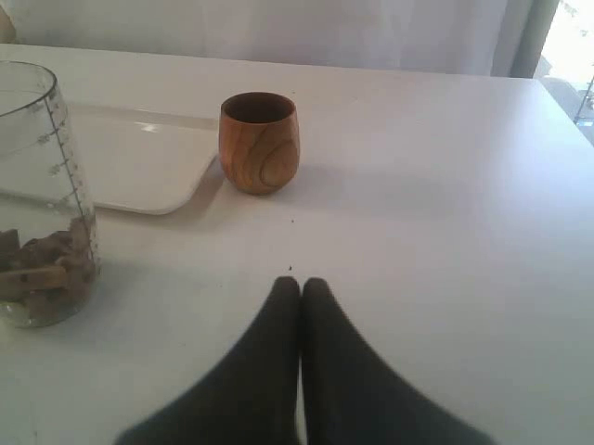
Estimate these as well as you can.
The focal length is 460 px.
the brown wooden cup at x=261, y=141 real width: 7.3 centimeters
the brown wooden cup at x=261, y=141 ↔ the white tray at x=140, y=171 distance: 14.4 centimeters
